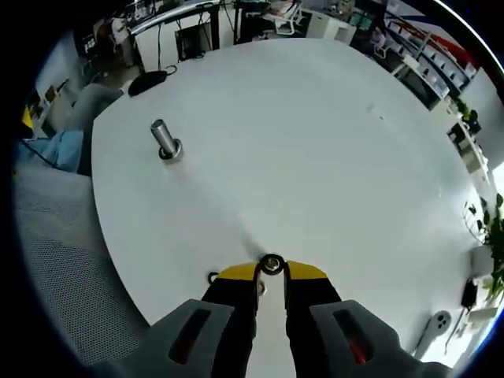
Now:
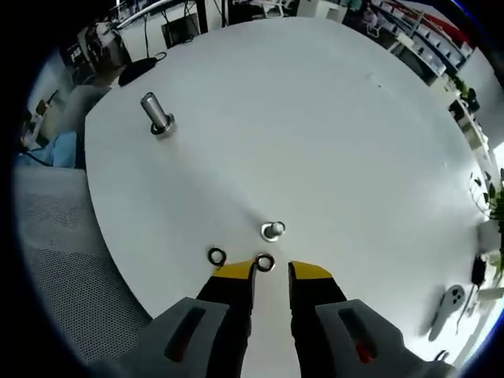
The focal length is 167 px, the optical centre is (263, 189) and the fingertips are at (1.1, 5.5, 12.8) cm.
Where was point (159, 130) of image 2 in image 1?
[167, 155]
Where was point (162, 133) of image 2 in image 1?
[170, 159]
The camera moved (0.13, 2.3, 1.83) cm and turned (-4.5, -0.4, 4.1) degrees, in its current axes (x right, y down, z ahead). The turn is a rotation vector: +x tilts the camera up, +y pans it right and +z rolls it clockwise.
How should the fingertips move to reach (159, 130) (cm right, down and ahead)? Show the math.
In image 1: (167, 155)
Lens distortion: too large to triangulate
Depth by eye ≈ 17.1 cm
Right of the camera ≈ -13.2 cm
Down from the camera ≈ -7.4 cm
Offset = (right, down, depth) - fingertips = (-13.2, -7.4, 17.1) - (1.1, 5.5, 12.8) = (-14.3, -12.9, 4.3) cm
Would the fingertips close on that exact spot? no
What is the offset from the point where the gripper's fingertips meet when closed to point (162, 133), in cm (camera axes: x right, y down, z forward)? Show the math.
In image 1: (170, 159)
Lens distortion: too large to triangulate
Depth by eye ≈ 17.1 cm
Right of the camera ≈ -12.6 cm
Down from the camera ≈ -6.9 cm
Offset = (right, down, depth) - fingertips = (-12.6, -6.9, 17.1) - (1.1, 5.5, 12.8) = (-13.7, -12.4, 4.3) cm
Would the fingertips close on that exact spot? no
